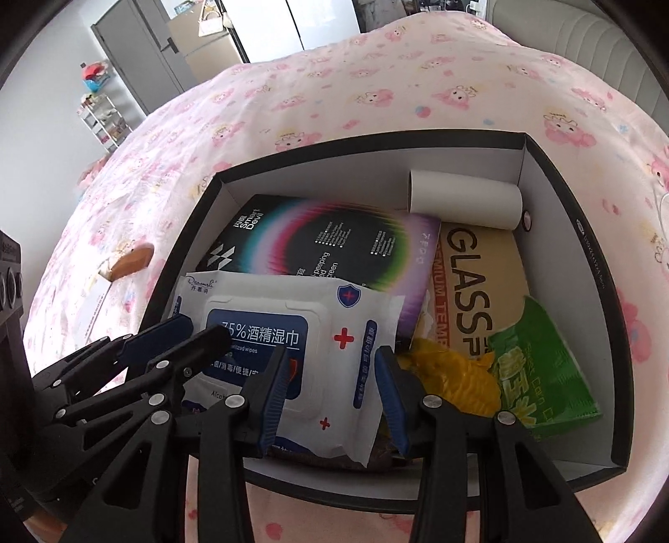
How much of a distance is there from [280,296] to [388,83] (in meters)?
0.547

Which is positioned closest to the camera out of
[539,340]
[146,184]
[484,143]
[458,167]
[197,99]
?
[539,340]

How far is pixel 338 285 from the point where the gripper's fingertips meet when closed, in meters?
0.037

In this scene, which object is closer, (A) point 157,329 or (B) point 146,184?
(A) point 157,329

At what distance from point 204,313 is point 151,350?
0.147 ft

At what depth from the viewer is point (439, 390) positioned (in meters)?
0.114

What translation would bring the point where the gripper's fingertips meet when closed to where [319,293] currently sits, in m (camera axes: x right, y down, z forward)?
(-0.007, -0.033, 0.004)

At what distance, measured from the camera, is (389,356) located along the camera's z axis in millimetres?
109

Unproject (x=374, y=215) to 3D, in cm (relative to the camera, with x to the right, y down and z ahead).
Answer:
(3.5, -5.6, 19.7)

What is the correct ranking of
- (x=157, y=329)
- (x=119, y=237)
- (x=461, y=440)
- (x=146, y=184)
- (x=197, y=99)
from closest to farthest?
(x=461, y=440) → (x=157, y=329) → (x=119, y=237) → (x=146, y=184) → (x=197, y=99)

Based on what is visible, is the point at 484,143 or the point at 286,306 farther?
the point at 484,143

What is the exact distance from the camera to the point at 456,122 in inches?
11.18

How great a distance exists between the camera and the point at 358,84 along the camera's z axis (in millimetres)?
455

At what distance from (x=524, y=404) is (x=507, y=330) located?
61 millimetres

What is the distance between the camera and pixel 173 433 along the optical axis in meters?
0.061

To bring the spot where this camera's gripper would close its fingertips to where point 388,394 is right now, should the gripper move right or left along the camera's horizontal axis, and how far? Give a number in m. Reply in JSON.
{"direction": "right", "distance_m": 0.021}

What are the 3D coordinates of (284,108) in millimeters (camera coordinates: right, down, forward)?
(-101, -395, 467)

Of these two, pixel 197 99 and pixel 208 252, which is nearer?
pixel 208 252

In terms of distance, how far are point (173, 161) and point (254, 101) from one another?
0.841 ft

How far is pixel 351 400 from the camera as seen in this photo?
0.113 meters

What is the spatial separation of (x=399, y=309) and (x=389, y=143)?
0.457 ft

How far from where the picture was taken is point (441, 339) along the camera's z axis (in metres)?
0.171

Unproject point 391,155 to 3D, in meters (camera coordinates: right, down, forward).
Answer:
(0.051, -0.109, 0.191)

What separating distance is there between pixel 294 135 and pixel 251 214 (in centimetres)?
25.2

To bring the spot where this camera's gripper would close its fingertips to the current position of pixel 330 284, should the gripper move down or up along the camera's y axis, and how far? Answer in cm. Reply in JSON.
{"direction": "up", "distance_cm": 3.7}

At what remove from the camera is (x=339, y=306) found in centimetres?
12.8

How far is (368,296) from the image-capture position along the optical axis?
131mm
